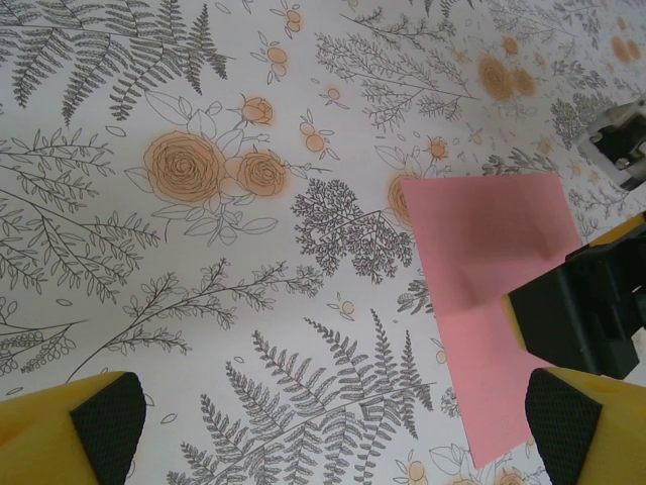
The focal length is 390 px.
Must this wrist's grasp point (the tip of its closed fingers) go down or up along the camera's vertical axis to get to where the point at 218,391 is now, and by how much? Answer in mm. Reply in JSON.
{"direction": "down", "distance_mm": 36}

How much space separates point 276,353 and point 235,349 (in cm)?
2.1

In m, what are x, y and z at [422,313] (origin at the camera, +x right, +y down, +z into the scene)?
(0.061, 0.045, 0.251)

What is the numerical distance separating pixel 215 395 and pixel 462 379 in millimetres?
157

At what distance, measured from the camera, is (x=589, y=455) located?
0.237ft

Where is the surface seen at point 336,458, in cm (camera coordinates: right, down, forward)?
(0.5, 11.1, 20.3)

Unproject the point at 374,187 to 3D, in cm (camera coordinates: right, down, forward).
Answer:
(3.2, -3.7, 25.8)

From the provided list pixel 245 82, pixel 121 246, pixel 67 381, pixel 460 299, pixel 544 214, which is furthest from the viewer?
pixel 544 214

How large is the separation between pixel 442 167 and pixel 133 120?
207 millimetres

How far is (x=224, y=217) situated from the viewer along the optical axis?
8.14 inches

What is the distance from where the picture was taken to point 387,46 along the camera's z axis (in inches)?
11.69

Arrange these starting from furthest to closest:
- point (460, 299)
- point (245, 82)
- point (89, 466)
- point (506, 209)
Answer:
point (506, 209), point (460, 299), point (245, 82), point (89, 466)

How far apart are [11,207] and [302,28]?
20.0 centimetres

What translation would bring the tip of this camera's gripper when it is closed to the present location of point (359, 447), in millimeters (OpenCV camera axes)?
(16, 75, 116)

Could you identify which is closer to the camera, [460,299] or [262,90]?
[262,90]

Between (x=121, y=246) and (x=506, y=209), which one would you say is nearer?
(x=121, y=246)

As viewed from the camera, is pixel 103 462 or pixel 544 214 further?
pixel 544 214

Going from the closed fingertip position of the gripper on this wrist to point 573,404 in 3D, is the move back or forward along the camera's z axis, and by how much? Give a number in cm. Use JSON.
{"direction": "back", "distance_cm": 1.7}

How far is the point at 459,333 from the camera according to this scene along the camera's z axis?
0.856 ft

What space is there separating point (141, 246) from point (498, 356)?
23.7cm

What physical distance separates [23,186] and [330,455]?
0.192 meters

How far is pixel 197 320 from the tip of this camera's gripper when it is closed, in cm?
11.4

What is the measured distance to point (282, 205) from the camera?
8.81 inches

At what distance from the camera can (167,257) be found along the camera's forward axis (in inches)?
7.44

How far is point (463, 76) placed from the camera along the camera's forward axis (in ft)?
1.091

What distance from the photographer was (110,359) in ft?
0.551

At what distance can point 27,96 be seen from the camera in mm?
178
